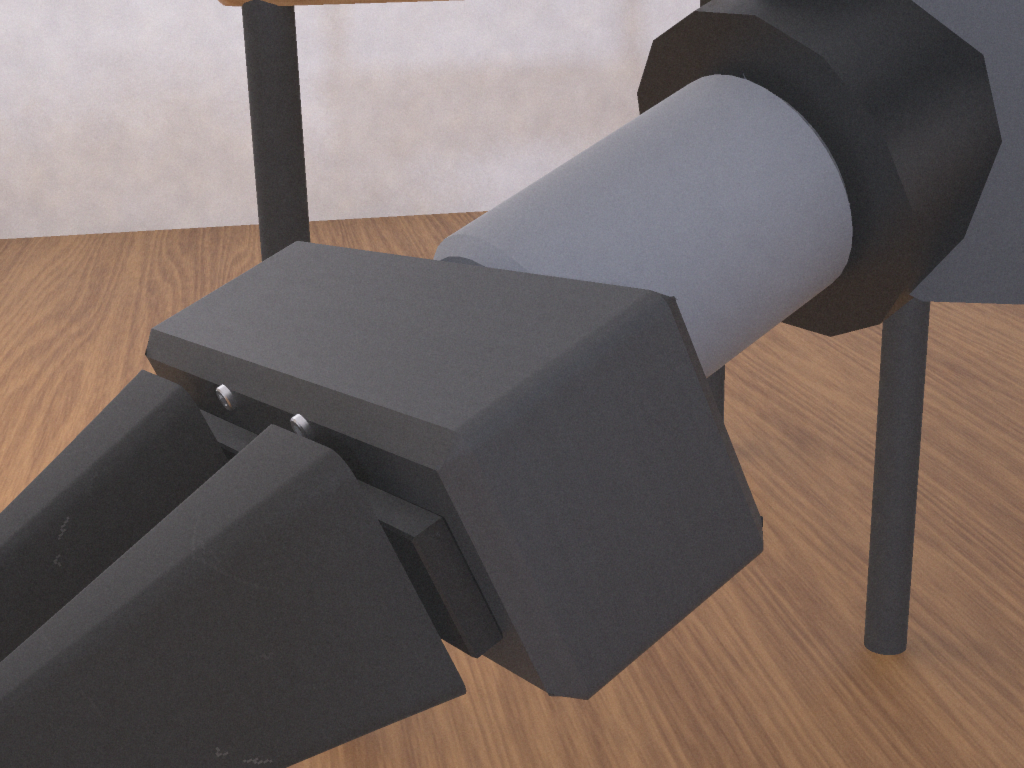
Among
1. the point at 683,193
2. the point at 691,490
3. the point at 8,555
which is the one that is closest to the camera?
the point at 691,490

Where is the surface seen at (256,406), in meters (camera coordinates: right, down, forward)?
(-0.045, 0.004, 0.248)

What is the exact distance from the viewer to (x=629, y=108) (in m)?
2.487

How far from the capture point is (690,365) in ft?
0.684

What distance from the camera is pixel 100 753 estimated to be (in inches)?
8.00

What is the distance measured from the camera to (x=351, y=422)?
21.5 centimetres

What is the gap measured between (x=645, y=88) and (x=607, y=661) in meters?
0.153

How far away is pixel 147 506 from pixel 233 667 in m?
0.058

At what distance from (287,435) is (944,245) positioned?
14.5 cm

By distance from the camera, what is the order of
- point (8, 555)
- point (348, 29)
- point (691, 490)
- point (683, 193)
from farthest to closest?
point (348, 29) → point (683, 193) → point (8, 555) → point (691, 490)

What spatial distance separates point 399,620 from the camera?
0.212m

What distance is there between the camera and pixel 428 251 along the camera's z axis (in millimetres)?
2180

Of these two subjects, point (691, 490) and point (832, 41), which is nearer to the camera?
point (691, 490)

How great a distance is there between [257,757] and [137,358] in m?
1.496

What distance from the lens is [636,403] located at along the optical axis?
0.670ft

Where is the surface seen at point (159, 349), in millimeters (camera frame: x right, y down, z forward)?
(-73, -7, 291)

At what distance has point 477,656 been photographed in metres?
0.207

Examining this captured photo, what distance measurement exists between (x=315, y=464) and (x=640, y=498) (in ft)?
0.158

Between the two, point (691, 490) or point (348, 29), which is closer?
point (691, 490)

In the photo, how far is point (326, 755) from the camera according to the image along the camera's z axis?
83.3 cm

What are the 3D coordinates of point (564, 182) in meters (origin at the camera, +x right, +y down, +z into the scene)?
(0.010, -0.038, 0.266)

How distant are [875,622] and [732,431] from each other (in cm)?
44.4
